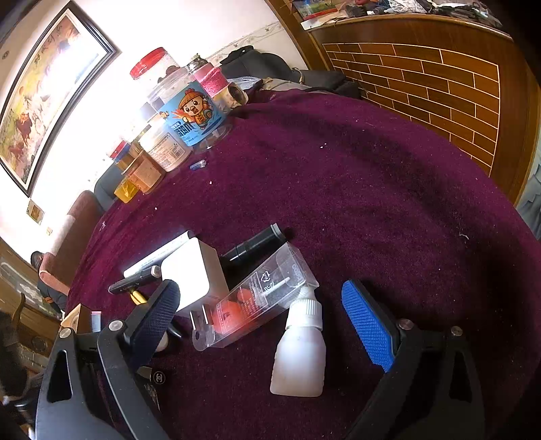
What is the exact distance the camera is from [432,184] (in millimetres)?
103

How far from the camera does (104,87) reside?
102.9 centimetres

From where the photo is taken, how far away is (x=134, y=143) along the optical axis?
0.380 m

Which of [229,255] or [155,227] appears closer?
[229,255]

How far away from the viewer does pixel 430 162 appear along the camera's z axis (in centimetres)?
10.7

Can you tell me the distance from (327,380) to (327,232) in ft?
0.324

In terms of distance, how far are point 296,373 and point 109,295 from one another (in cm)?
33.9

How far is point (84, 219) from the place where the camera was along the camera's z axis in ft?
4.182

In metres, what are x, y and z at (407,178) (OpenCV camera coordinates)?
(0.107, -0.032, 0.121)

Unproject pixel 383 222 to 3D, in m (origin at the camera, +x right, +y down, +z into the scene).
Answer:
(0.083, 0.000, 0.123)

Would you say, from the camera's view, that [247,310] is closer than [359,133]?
Yes

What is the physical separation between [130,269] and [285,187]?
0.743 feet

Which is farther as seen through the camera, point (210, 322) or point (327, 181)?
point (327, 181)

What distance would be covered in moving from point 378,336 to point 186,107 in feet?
1.267

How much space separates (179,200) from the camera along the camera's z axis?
307mm

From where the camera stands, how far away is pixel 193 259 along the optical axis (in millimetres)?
143

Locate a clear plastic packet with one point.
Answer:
[257, 298]

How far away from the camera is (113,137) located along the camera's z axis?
130.2 centimetres

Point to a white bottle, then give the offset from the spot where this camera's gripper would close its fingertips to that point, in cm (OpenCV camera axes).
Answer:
[299,352], offset (1.8, 2.6, -4.4)
